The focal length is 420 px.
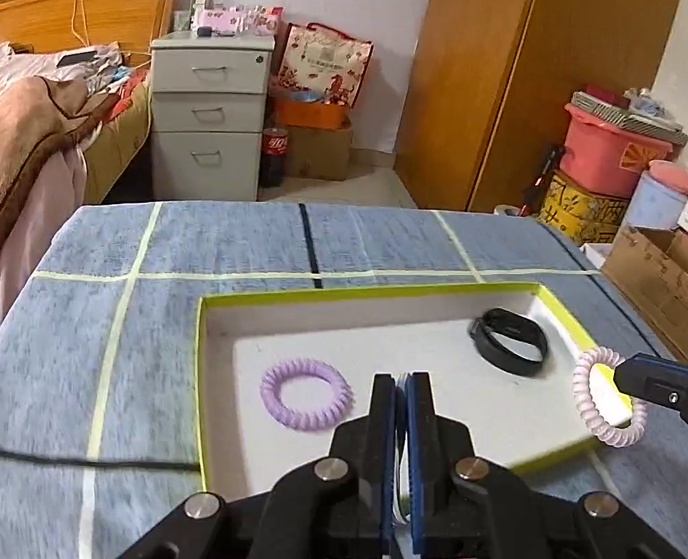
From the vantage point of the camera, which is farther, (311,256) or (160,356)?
(311,256)

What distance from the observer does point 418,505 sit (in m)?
0.067

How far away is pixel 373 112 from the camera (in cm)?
176.4

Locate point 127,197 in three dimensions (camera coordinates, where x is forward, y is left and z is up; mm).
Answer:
(1337, 786, 289)

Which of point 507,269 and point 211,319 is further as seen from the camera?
point 507,269

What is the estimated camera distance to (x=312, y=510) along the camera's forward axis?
0.204ft

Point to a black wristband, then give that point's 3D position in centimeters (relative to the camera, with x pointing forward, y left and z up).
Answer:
(507,340), at (31.3, -13.0, -5.0)

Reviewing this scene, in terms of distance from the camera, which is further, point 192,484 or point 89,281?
point 89,281

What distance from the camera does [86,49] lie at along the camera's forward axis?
1143mm

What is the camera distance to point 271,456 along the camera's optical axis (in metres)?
0.213

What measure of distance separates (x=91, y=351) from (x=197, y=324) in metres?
0.088

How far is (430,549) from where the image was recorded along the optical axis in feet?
0.198

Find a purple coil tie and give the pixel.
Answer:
[305,395]

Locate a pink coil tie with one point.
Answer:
[599, 398]

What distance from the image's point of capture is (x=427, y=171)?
58.57 inches

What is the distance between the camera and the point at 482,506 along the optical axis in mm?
63

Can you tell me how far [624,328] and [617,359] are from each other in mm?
214

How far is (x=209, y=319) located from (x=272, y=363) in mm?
51

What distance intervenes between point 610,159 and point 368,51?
1.006 meters

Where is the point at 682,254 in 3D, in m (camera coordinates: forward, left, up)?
(0.738, -0.785, 0.059)

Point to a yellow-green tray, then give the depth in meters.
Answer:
(572, 323), 0.298 meters
